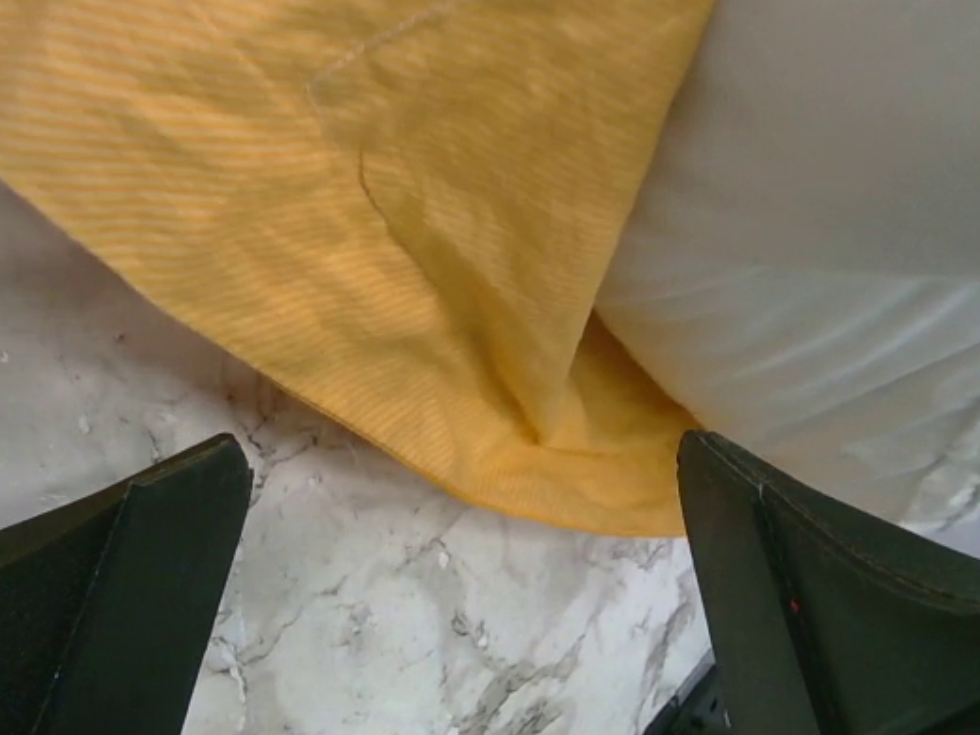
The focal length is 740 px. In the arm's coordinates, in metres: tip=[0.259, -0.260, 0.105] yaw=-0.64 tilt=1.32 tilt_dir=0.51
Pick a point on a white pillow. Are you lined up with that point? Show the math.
White pillow: pixel (852, 272)
Where the gripper would land if it went straight down: (178, 466)
Error right in the image ≈ 0.073 m
Error up in the image ≈ 0.046 m
Image right, in the arm's axes = (cos(yaw), sin(yaw)) = (cos(-0.64), sin(-0.64)) = (0.802, -0.597)
Image up, in the arm's axes = (-sin(yaw), cos(yaw)) = (0.597, 0.802)
Move = error right × image right + error up × image up = 0.073 × (0.802, -0.597) + 0.046 × (0.597, 0.802) = (0.086, -0.007) m
Target = tip + move = (0.259, -0.260) + (0.086, -0.007) = (0.345, -0.267) m
Distance to move = √(0.086² + (-0.007)²) = 0.086 m
Lined up (within 0.02 m)? 0.086 ≥ 0.02, so no
